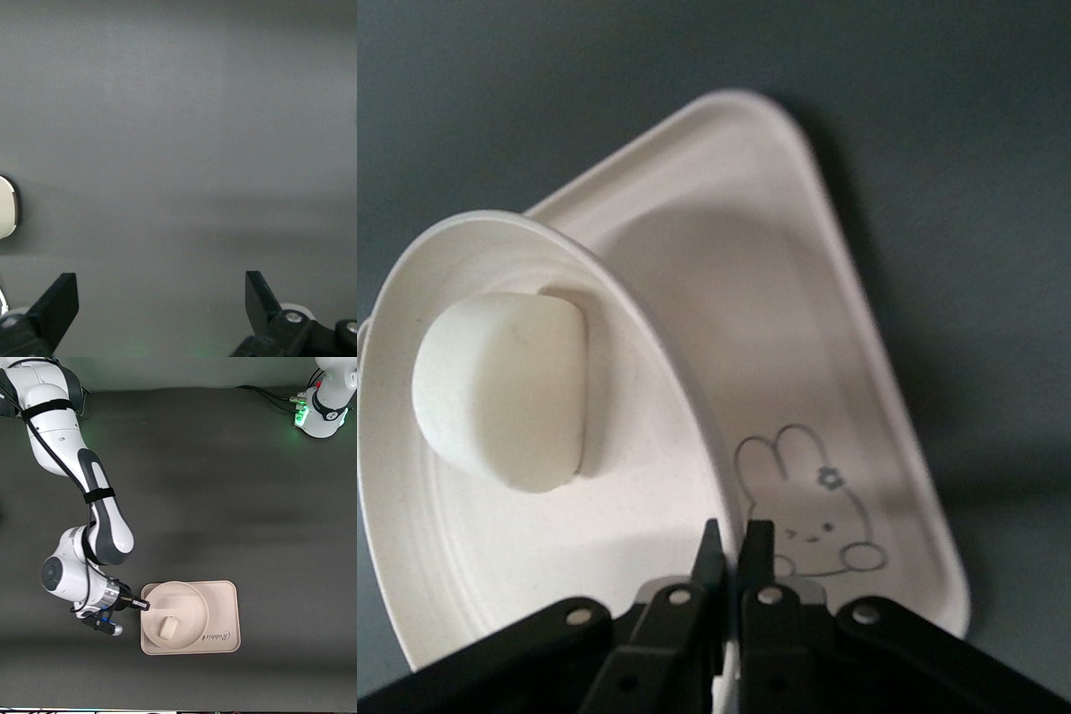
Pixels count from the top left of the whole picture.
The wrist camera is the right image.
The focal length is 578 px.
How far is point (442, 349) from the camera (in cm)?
16.6
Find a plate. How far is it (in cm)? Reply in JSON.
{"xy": [481, 552], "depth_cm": 23.3}
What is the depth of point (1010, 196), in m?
0.180
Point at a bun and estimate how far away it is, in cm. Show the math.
Location: (511, 390)
Endpoints: (499, 293), (499, 484)
Size in pixels = 484 − 293 = 191 px
Actual size ≈ 5.7 cm
Distance = focal length × actual size ÷ size in pixels = 578 × 5.7 ÷ 191 = 17.2 cm
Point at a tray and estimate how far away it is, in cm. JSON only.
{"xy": [777, 343], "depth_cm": 22.3}
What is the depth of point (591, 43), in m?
0.233
